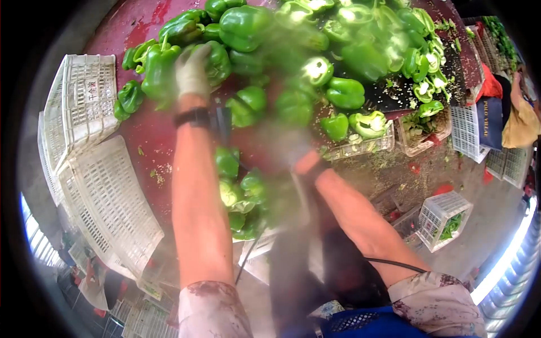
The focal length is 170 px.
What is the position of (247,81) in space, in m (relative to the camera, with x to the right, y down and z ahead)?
(-0.098, -0.244, 0.398)

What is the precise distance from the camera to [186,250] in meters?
0.144

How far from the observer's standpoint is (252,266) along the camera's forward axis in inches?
29.74

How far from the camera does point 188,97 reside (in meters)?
0.214

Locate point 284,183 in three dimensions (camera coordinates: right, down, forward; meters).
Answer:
(-0.003, 0.028, 0.582)

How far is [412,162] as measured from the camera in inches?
33.68

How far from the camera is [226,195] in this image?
48.2 centimetres

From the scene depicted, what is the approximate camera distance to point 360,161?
845 mm

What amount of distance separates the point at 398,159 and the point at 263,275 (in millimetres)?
979

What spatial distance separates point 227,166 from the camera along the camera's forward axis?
0.460 metres

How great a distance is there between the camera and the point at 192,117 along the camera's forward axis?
0.699 ft

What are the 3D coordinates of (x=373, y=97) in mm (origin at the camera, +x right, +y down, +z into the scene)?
(247, -219, 408)

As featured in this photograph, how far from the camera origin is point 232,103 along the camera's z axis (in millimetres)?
348
